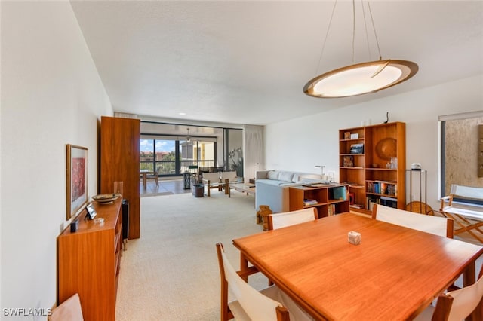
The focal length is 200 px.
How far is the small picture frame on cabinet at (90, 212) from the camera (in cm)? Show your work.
Opposite edges: (89, 202), (92, 219)
True span ≈ 15.1 cm
Apparent span = √((92 − 89)² + (219 − 202)²) = 17 px
Depth = focal length × true span / apparent span = 200 × 15.1 / 17 = 177.6 cm
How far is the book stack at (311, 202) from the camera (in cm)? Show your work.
Opposite edges: (303, 202), (318, 202)
True span ≈ 24.0 cm
Apparent span = 318 − 303 = 15 px
Depth = focal length × true span / apparent span = 200 × 24.0 / 15 = 320.0 cm
